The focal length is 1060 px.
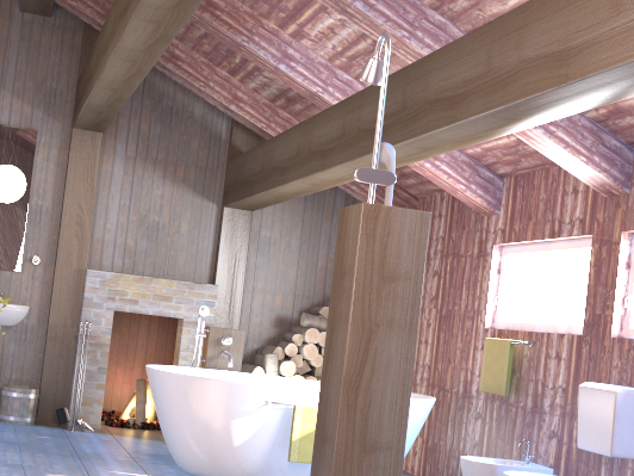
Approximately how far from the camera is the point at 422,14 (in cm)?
569

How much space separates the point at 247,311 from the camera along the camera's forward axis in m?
9.20

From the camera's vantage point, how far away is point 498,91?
14.4ft

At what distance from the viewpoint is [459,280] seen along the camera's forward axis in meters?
7.94

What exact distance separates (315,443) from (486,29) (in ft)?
6.24

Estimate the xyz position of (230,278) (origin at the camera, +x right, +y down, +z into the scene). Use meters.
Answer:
(-0.75, 0.35, 9.08)

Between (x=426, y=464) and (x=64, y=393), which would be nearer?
(x=426, y=464)

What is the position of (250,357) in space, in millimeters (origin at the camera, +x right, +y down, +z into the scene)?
(-578, 1041, 9189)

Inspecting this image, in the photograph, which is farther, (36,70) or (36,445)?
(36,70)

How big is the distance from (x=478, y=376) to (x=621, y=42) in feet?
13.7

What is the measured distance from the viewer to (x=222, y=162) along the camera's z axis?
9198 mm

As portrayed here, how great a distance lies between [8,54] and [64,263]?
1806 millimetres

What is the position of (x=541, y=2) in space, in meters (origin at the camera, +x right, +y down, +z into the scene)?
(0.84, -0.89, 4.14)

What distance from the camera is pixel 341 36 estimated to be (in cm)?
666

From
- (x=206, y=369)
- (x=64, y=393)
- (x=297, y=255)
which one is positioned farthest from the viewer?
(x=297, y=255)

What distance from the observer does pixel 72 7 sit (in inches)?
326

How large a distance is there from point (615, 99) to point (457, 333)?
4.03 metres

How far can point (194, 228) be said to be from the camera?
9094 millimetres

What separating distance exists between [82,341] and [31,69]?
7.64 ft

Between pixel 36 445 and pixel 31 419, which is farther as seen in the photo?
pixel 31 419

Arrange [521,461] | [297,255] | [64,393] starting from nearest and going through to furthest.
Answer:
[521,461], [64,393], [297,255]

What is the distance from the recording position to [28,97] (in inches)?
343

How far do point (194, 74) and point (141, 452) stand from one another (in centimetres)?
303
